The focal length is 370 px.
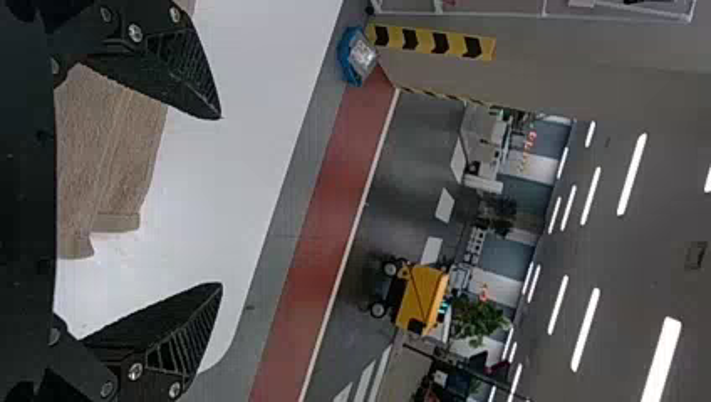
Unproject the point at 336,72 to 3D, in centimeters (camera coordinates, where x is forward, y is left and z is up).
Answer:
(215.0, 14.6, 74.9)

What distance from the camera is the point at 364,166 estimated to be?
2.989m

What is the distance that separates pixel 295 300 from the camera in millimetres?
2526

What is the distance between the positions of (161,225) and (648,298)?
4837 millimetres

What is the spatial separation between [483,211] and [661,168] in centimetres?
937.9

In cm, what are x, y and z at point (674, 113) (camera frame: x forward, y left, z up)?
(203.5, -177.1, 48.8)

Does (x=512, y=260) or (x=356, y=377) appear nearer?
(x=356, y=377)

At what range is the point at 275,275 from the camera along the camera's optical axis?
219.0cm

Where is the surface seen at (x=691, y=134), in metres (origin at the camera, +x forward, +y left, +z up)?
(2.213, -2.027, 0.396)

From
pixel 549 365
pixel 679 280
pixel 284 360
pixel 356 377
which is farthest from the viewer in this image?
pixel 549 365

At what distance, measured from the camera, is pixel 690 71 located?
1.670 metres

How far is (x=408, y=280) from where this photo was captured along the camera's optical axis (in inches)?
164.79

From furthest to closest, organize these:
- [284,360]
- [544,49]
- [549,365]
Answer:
1. [549,365]
2. [284,360]
3. [544,49]

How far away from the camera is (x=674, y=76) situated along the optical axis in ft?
5.658

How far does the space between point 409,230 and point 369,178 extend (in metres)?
2.164

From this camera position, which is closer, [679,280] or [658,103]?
[658,103]

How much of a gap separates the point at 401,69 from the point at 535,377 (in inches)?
298.93

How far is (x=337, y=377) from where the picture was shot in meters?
3.952

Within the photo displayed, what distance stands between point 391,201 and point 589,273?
4.412 metres

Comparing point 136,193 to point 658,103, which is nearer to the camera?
point 136,193

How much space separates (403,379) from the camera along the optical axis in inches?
316.91

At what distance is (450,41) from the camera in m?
2.102

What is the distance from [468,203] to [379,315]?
24.069 feet
